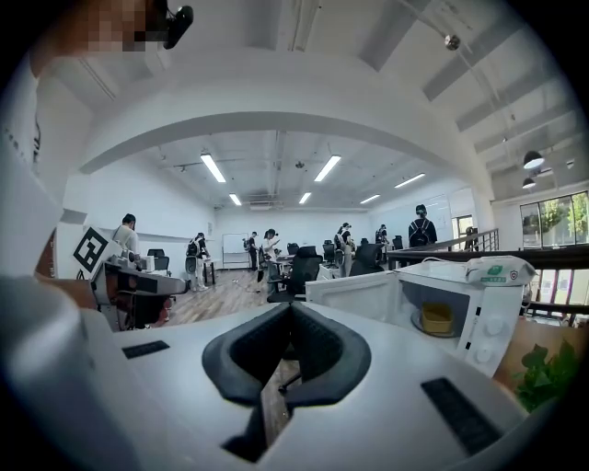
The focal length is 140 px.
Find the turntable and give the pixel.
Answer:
(418, 323)

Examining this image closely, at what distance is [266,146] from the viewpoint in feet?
9.697

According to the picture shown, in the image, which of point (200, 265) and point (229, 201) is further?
point (229, 201)

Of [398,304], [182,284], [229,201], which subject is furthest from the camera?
[229,201]

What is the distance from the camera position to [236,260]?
202.24 inches

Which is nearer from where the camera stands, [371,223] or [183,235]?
[183,235]

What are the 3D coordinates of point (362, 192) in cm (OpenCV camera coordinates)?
(295.9, -170.8, 546.8)

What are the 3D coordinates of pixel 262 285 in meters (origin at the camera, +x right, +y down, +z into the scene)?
(-0.819, 1.449, 3.626)

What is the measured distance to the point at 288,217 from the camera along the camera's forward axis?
17.749ft

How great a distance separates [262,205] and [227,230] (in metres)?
1.678

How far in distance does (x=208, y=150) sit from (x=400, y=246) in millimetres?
6573

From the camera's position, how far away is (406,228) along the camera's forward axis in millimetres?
4204

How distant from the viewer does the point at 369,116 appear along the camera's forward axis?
1.037 meters

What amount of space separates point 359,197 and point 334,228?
68.41 inches

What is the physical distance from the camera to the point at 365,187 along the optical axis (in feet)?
17.468

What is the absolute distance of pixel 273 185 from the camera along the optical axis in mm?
5033

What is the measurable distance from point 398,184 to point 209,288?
273.29 inches

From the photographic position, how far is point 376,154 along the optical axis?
3459mm
